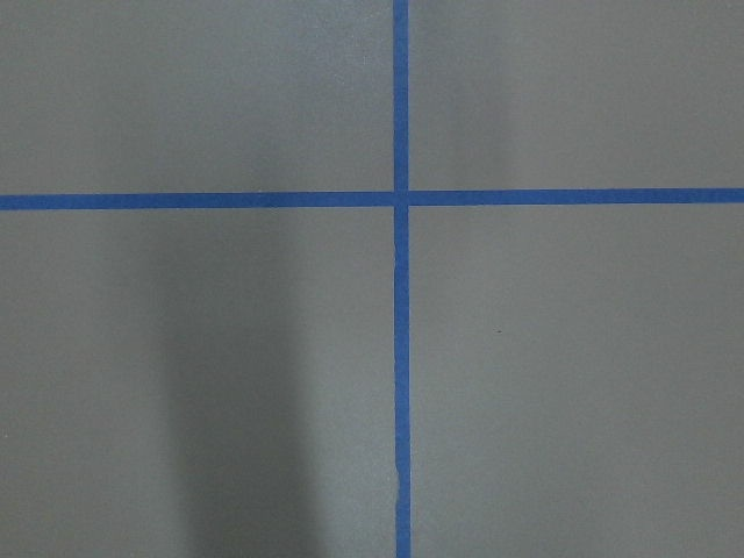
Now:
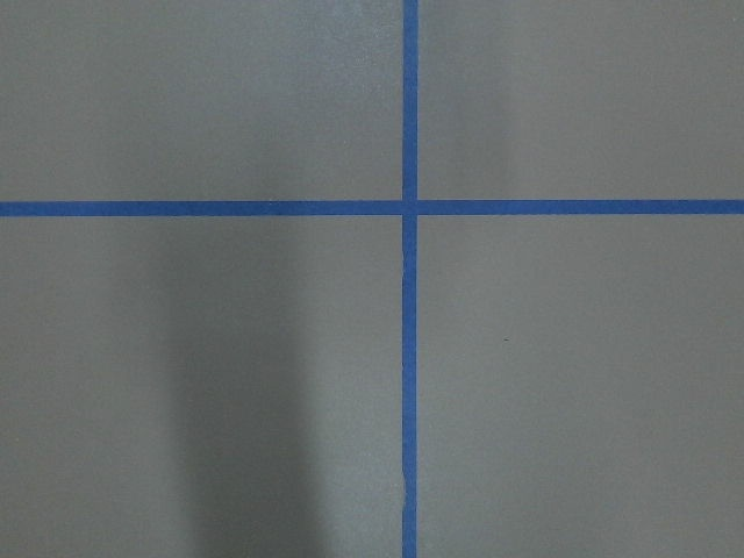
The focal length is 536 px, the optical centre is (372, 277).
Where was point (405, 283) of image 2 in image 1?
[397, 274]
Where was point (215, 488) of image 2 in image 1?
[207, 483]
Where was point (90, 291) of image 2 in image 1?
[79, 284]
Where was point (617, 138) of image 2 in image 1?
[612, 127]
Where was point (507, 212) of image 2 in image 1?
[500, 202]
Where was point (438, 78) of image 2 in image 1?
[430, 67]
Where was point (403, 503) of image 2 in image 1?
[397, 497]
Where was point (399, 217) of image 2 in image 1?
[390, 208]
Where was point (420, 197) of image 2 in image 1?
[411, 187]
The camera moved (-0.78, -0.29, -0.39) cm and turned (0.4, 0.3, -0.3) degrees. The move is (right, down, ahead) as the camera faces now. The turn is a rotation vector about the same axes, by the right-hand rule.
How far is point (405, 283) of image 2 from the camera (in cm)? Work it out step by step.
In image 1: (397, 274)
Lens distortion: small
With the camera's turn undone = (397, 274) rotated by (-0.4, -0.3, 0.3) degrees = (394, 278)
Disparity in x = 394 − 405 = -11 px
Pixels from centre = 394 − 372 = 22 px
Depth = (focal length × move right − pixels from centre × move ahead) / disparity = (536 × (-0.78) − 22 × (-0.39)) / (-11) = (-418.08 − (-8.58)) / (-11) = -409.5 / (-11) = 37.2 cm
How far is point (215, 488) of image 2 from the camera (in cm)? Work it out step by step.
In image 1: (207, 483)
Lens distortion: small
With the camera's turn undone = (207, 483) rotated by (-0.4, -0.3, 0.3) degrees = (202, 487)
Disparity in x = 202 − 215 = -13 px
Pixels from centre = 202 − 372 = -170 px
Depth = (focal length × move right − pixels from centre × move ahead) / disparity = (536 × (-0.78) − (-170) × (-0.39)) / (-13) = (-418.08 − 66.3) / (-13) = -484.38 / (-13) = 37.3 cm
